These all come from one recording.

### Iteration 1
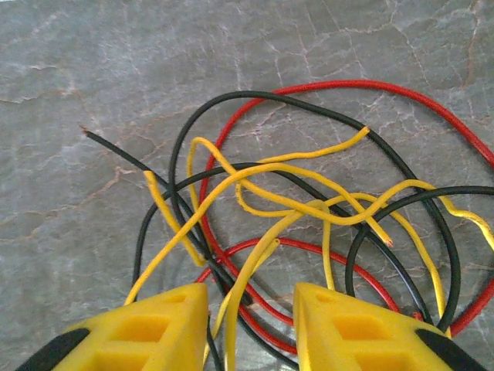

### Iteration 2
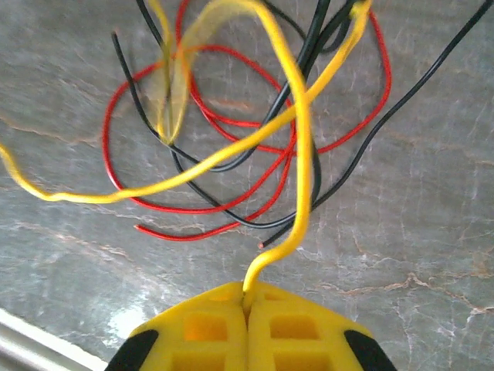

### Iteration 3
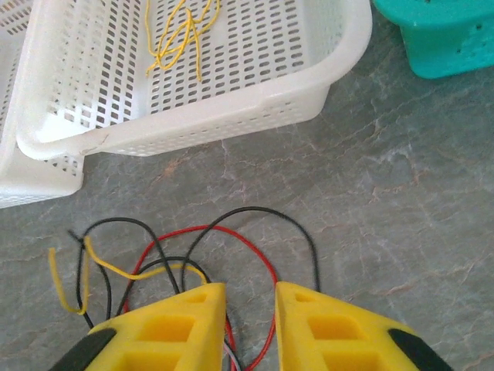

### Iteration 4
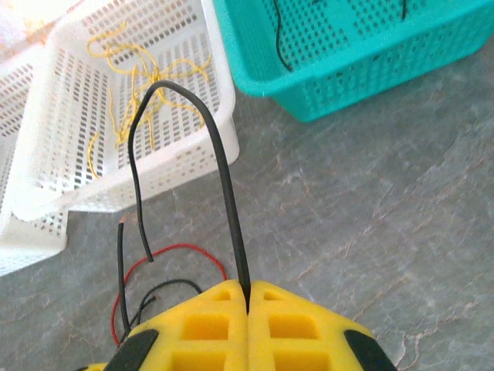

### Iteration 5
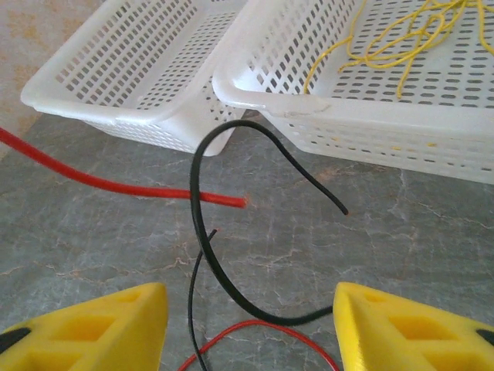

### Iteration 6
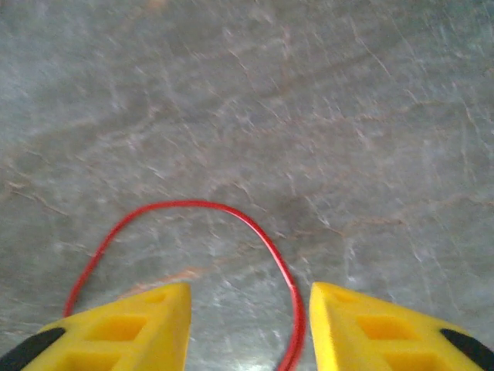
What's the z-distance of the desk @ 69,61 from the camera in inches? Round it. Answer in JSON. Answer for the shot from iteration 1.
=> {"answer_in": 8}
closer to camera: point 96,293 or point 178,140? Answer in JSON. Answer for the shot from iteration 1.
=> {"answer": "point 178,140"}
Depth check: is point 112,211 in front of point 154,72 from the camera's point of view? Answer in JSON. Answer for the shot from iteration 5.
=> {"answer": true}
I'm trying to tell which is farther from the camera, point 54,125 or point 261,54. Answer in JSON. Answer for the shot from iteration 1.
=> {"answer": "point 54,125"}
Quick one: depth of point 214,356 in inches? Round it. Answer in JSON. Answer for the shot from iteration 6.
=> {"answer_in": 6}
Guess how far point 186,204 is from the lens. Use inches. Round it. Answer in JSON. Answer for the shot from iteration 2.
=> {"answer_in": 8}
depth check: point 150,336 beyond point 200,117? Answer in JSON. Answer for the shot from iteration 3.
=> {"answer": false}
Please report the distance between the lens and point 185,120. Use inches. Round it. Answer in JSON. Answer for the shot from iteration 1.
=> {"answer_in": 7}
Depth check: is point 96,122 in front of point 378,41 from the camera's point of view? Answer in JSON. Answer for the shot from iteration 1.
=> {"answer": false}
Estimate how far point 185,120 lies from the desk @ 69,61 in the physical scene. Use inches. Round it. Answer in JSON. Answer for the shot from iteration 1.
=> {"answer_in": 4}
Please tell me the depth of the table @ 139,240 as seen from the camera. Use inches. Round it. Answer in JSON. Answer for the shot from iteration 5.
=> {"answer_in": 12}
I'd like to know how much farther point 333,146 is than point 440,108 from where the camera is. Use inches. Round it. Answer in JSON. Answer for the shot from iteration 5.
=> {"answer_in": 4}
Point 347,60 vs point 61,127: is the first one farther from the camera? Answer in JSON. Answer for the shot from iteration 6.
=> {"answer": false}
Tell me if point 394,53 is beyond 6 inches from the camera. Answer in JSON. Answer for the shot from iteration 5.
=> {"answer": true}
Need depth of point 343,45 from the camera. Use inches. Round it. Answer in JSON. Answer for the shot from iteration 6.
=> {"answer_in": 6}
